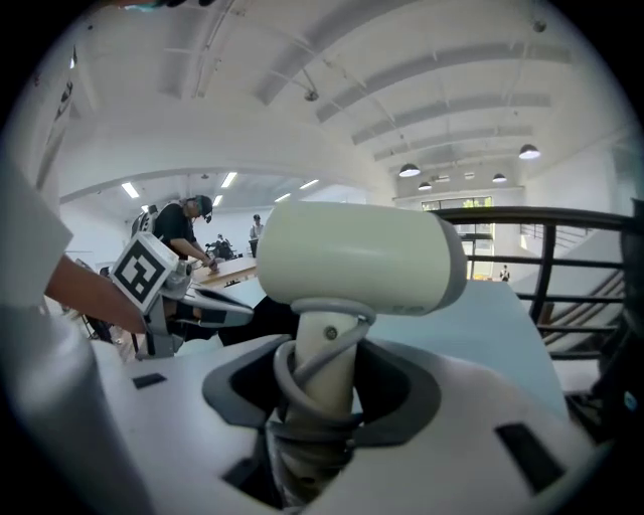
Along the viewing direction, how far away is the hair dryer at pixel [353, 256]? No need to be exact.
75 millimetres
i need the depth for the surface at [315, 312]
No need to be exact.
80 millimetres
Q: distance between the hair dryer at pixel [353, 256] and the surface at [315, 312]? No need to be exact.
36 millimetres
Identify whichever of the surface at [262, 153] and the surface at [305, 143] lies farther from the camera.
The surface at [305, 143]
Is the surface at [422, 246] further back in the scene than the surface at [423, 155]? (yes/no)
No
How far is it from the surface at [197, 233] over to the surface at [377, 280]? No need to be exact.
7440 millimetres
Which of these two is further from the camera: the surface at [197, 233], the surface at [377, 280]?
The surface at [197, 233]
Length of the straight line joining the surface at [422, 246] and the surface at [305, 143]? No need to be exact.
3910 millimetres
